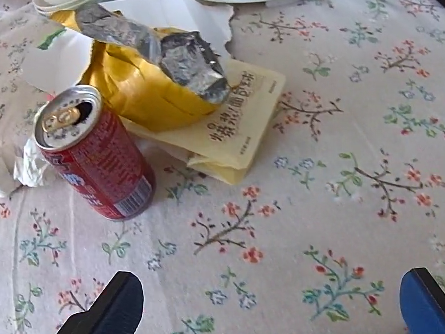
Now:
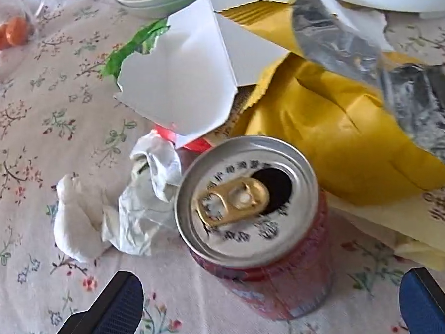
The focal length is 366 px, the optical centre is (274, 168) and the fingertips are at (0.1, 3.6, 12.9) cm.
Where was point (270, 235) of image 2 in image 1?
[75, 134]
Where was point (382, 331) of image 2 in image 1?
[183, 226]
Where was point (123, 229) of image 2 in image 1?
[26, 168]
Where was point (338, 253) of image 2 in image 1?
[161, 174]
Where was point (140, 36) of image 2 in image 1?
[48, 38]
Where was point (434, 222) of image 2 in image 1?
[212, 141]
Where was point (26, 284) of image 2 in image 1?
out of view
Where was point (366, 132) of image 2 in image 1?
[147, 79]
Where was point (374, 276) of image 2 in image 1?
[183, 189]
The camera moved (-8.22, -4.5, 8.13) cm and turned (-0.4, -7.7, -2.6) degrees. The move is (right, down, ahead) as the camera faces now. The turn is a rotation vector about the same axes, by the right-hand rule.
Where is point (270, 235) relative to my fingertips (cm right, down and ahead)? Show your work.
In image 1: (75, 134)
Lens distortion: too large to triangulate
Estimated depth ≈ 10.9 cm
Right of the camera = (x − centre x) × depth / focal length = (270 − 274) × 10.9 / 366 = -0.1 cm
Down from the camera = (y − centre y) × depth / focal length = (235 − 168) × 10.9 / 366 = 2.0 cm
From the fingertips = (right, down, depth) − fingertips = (-0.1, 2.0, 10.9) − (0.1, 3.6, 12.9) = (-0.2, -1.6, -2.0) cm
Between the fingers? no
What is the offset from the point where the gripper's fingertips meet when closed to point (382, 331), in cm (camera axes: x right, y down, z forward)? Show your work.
In image 1: (183, 226)
Lens distortion: too large to triangulate
Estimated depth ≈ 16.0 cm
Right of the camera ≈ 5.2 cm
Down from the camera ≈ 7.9 cm
From the fingertips = (right, down, depth) − fingertips = (5.2, 7.9, 16.0) − (0.1, 3.6, 12.9) = (5.1, 4.3, 3.1) cm
Between the fingers? no
